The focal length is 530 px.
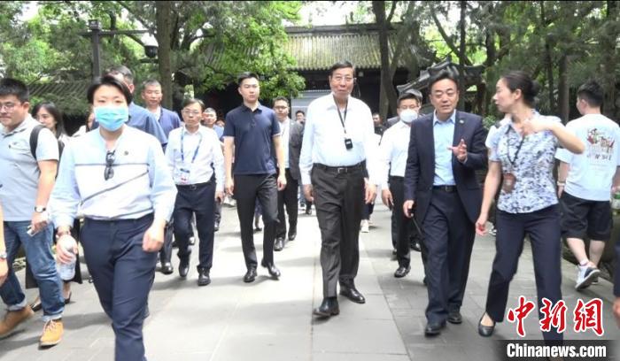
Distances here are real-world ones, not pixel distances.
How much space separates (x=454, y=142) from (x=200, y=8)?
86.6 inches

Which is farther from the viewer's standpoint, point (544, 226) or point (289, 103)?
point (289, 103)

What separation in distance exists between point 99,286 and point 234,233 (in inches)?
201

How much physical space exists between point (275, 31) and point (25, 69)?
17.1 feet

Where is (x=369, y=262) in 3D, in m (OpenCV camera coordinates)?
(0.69, 0.94, 6.06)

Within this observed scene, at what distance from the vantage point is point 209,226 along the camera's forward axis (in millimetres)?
5215

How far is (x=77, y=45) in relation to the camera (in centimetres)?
433

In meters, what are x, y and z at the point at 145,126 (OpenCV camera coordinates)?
(-1.35, -0.45, 4.33)

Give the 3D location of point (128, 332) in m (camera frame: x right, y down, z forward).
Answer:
(-0.93, 0.78, 2.71)

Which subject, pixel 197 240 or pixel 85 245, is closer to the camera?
pixel 85 245

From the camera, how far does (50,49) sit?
5582 millimetres

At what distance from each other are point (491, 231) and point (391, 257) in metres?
2.17

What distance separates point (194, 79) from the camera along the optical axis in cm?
338

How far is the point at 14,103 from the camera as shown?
12.2ft

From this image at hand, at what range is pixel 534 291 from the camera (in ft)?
15.8

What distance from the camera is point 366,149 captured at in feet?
14.2

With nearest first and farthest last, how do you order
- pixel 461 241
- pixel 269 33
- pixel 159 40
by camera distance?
pixel 159 40
pixel 269 33
pixel 461 241

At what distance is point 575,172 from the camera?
4797 mm

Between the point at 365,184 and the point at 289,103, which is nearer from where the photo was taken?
the point at 365,184

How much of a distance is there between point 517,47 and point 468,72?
0.43 m

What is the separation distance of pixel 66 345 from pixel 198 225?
1776mm

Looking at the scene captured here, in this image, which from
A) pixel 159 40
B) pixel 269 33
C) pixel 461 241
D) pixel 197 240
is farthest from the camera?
pixel 197 240

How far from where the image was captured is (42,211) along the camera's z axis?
12.1ft
